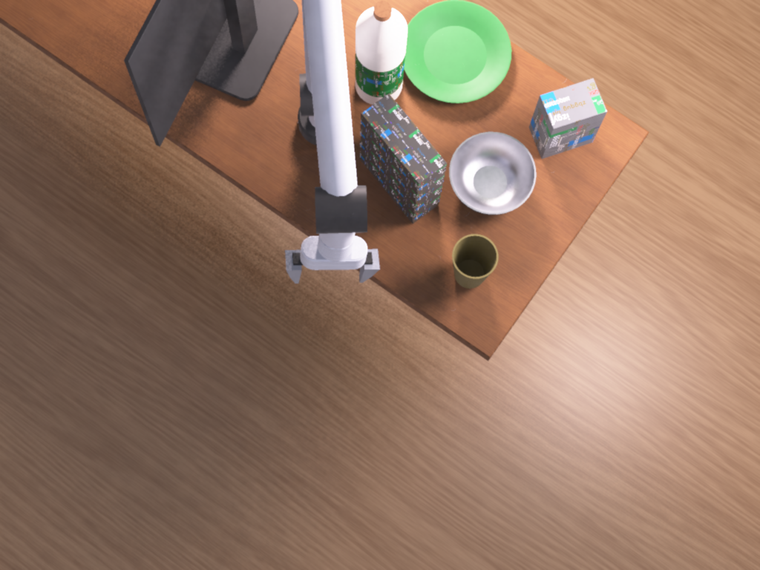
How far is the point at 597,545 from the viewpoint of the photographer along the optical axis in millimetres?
3155

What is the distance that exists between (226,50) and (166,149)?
2.645 feet

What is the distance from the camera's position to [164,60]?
223.8cm

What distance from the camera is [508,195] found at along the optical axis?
8.363ft

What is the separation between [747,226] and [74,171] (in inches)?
63.35

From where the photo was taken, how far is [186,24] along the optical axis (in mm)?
2270

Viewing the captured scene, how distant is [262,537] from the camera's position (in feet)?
10.312

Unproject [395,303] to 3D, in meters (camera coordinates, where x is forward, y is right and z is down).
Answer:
(3.286, 0.036, 0.043)

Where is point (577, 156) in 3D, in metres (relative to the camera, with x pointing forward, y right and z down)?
(2.577, 0.361, -0.235)

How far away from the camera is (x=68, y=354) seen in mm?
3239

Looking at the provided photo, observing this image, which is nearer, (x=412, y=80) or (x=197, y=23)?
(x=197, y=23)

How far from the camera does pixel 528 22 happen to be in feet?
11.399

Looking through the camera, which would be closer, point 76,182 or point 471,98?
point 471,98

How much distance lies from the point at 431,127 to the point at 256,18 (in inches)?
15.27

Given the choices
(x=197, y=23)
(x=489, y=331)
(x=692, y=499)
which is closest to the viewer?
(x=197, y=23)

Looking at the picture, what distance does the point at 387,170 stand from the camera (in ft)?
8.023

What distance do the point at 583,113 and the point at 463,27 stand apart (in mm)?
336

